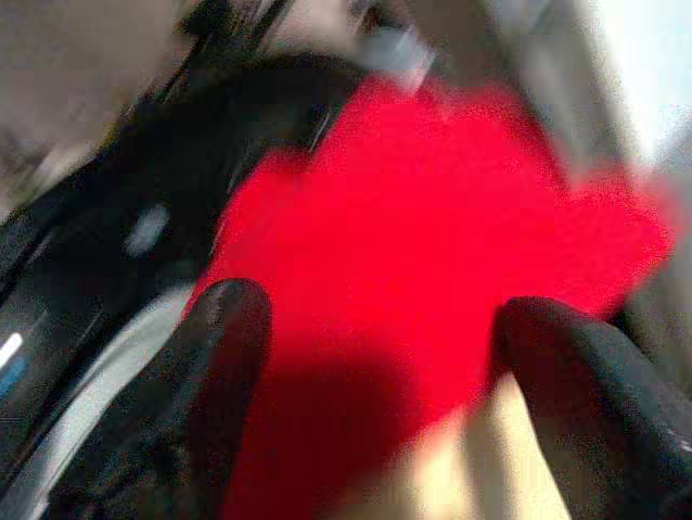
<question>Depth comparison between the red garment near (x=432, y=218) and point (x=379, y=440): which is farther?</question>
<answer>the red garment near (x=432, y=218)</answer>
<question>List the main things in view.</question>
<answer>Two dark gripper fingers, a red cloth-like item, a shiny black object</answer>
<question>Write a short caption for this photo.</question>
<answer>Gripper over bright red fabric</answer>
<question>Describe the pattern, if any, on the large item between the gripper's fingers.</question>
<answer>Plain, with no visible pattern</answer>
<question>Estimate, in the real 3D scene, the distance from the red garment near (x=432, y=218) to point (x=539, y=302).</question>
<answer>0.038 metres</answer>
